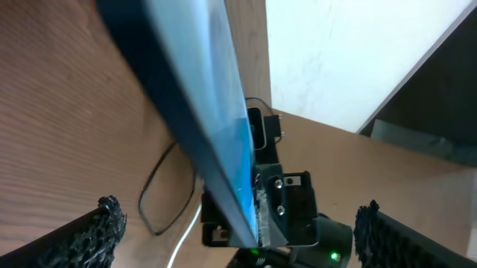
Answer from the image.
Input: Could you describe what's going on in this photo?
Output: A tilted close-up shows a blurry blue strip-like object in front of black machinery with cables on a brown surface, with dark ridged gripper tips at the lower edges and a white panel at the upper right.
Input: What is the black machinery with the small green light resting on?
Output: A brown wood-look surface.
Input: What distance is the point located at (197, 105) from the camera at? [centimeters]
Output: Looks like 5.8 cm.
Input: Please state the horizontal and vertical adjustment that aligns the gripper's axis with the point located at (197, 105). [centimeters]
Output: 0.9 cm left and 5.3 cm up.
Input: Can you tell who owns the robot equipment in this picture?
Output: No, the photo doesn't show who owns it.
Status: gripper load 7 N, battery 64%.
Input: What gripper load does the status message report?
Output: The reported gripper load is 7 N.
